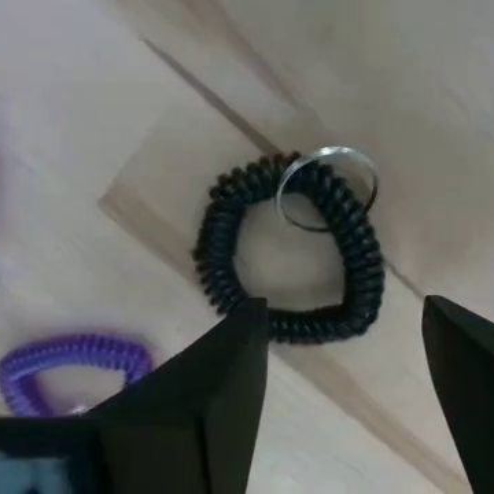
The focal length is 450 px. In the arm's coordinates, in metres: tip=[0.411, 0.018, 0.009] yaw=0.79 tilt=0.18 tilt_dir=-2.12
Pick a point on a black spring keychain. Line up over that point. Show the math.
Black spring keychain: at (291, 265)
Where the gripper would land: (357, 310)
Offset right in the picture ≈ -0.019 m
Offset up in the picture ≈ 0.006 m
Picture right, in the arm's axes = (cos(yaw), sin(yaw)) = (cos(0.79), sin(0.79)) = (0.704, 0.710)
Picture up, in the arm's axes = (-sin(yaw), cos(yaw)) = (-0.710, 0.704)
Move = offset right × picture right + offset up × picture up = -0.019 × (0.704, 0.710) + 0.006 × (-0.710, 0.704) = (-0.018, -0.009) m
New position = tip + move = (0.411, 0.018) + (-0.018, -0.009) = (0.393, 0.009) m
Length of the move = √((-0.018)² + (-0.009)²) = 0.02012 m
Lined up before moving (within 0.02 m)? 0.02012 ≥ 0.02, so no
